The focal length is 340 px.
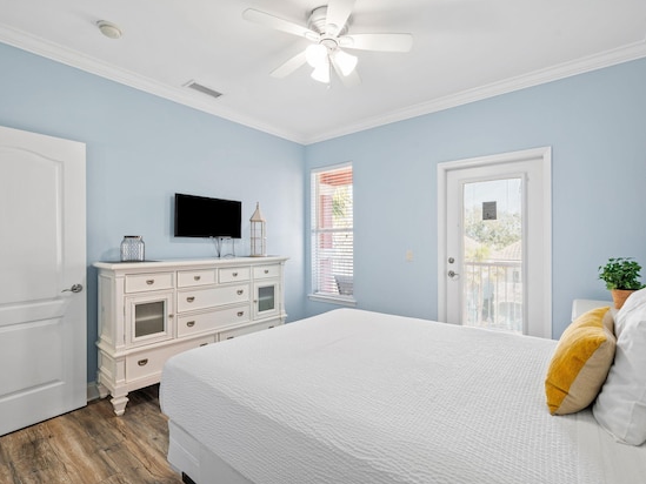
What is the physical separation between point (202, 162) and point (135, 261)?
3.97ft

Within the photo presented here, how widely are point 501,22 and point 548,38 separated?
17.5 inches

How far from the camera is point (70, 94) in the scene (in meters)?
2.69

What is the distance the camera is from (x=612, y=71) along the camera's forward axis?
243cm

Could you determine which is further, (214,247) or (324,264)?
(324,264)

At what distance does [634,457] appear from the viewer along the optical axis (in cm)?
83

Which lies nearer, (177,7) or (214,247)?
(177,7)

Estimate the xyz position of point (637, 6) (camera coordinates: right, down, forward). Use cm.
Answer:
(193, -144, 194)

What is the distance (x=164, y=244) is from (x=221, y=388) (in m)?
2.18

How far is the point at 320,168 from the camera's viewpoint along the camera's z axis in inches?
175

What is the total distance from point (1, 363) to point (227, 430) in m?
1.97

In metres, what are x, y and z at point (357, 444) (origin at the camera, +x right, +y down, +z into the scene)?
(0.11, 0.61, 1.01)

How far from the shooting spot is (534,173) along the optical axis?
2.84m

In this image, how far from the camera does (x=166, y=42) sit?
2.49 metres

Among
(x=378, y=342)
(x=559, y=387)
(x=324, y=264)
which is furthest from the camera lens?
(x=324, y=264)

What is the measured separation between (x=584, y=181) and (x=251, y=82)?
2.94m

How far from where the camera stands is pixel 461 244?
10.7 ft

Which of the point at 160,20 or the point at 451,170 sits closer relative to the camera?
the point at 160,20

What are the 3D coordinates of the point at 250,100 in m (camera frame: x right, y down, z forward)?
(-0.73, -1.43, 3.44)

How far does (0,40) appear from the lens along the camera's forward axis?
7.87ft

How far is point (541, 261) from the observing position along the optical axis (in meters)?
2.80

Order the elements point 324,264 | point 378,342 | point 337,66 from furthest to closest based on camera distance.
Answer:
point 324,264, point 337,66, point 378,342

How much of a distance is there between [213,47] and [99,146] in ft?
4.07
